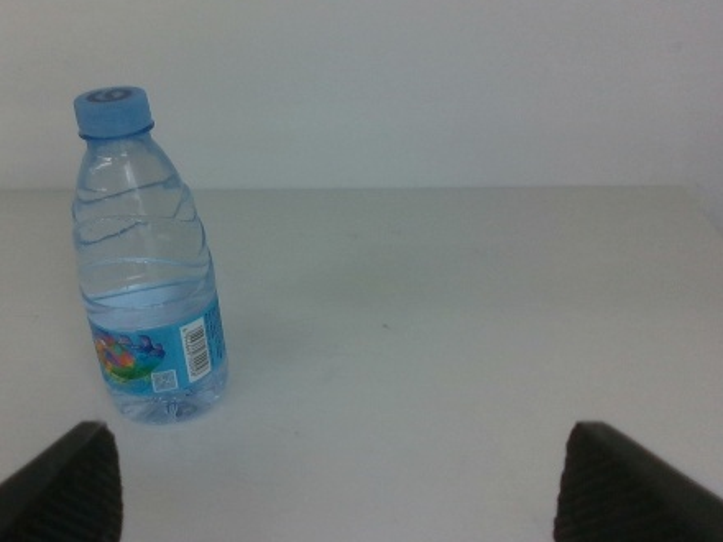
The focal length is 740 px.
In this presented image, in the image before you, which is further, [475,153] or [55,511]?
[475,153]

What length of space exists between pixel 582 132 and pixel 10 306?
45.3 cm

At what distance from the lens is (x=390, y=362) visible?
0.425m

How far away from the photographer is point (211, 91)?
61.2 centimetres

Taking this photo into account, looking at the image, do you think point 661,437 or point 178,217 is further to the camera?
point 661,437

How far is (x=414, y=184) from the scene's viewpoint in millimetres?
646

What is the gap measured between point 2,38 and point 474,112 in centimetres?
39.4

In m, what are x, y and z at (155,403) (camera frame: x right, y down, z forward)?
(-0.104, 0.067, 0.367)

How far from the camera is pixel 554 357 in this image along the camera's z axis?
1.405 feet

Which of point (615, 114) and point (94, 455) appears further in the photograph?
point (615, 114)

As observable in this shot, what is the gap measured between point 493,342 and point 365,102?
257 millimetres

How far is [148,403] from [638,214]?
402 millimetres

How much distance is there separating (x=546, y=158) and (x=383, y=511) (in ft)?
1.265

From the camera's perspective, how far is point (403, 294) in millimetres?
488

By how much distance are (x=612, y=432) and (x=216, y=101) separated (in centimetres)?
55.3

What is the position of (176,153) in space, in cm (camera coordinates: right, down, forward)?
(-16.2, -10.3, 64.2)

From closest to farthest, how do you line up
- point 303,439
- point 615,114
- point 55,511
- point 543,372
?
point 55,511, point 303,439, point 543,372, point 615,114

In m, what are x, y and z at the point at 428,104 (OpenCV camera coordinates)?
(0.053, -0.135, 0.609)

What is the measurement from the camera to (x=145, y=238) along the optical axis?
33.0cm

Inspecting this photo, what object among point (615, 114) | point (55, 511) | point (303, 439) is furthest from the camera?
point (615, 114)

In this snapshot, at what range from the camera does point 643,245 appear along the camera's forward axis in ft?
1.788

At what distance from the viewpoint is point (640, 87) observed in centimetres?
59.5

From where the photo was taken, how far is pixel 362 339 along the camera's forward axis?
1.463ft
